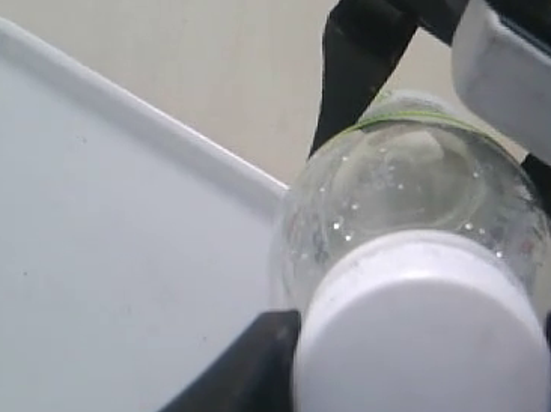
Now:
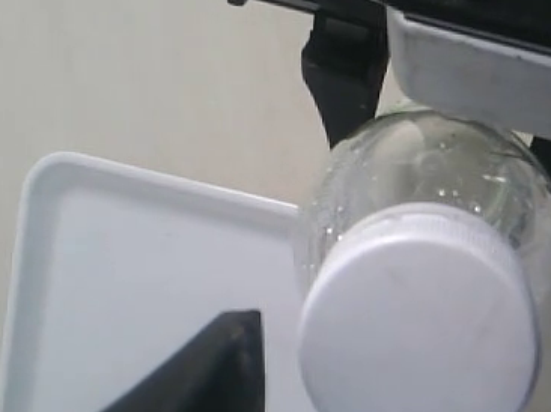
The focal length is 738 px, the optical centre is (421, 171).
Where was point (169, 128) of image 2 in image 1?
[126, 37]
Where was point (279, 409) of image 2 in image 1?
[151, 362]
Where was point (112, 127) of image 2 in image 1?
[62, 14]
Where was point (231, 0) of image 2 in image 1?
out of view
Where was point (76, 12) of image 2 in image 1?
out of view
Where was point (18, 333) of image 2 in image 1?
out of view
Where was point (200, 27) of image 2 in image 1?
out of view
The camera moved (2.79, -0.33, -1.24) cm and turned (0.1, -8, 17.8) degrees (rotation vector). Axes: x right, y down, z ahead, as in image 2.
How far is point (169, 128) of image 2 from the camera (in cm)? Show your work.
In image 1: (126, 37)
Lens distortion: small
Without the rotation = (126, 37) rotated by (-0.1, 8, -17.8) degrees = (214, 121)
Disparity in x = 214 - 169 = 45 px
Pixels from centre = 214 - 421 = -207 px
Depth = (focal length · move right - pixels from centre · move ahead) / disparity = (738 · 2.79 - (-207) · (-1.24)) / 45 = (2059.02 - 256.68) / 45 = 1802.34 / 45 = 40.1 cm
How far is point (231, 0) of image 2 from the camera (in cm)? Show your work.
In image 1: out of view, so can't triangulate
Estimated depth ≈ 23.7 cm
